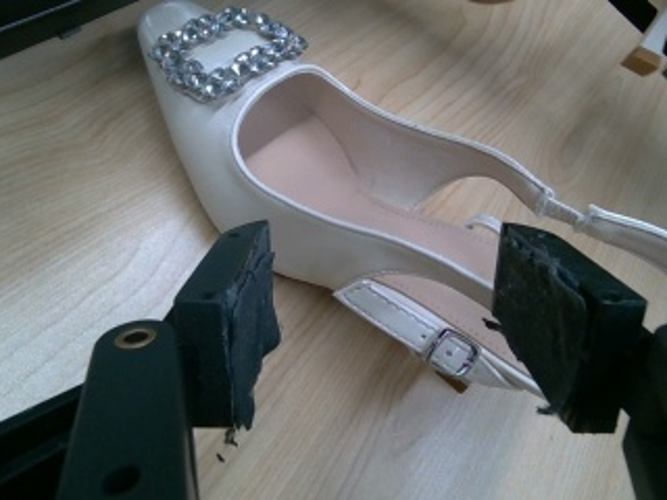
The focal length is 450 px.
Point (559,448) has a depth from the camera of 21.2 centimeters.
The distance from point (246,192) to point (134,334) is 9.9 centimeters.
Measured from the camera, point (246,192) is 16.4 centimeters away.
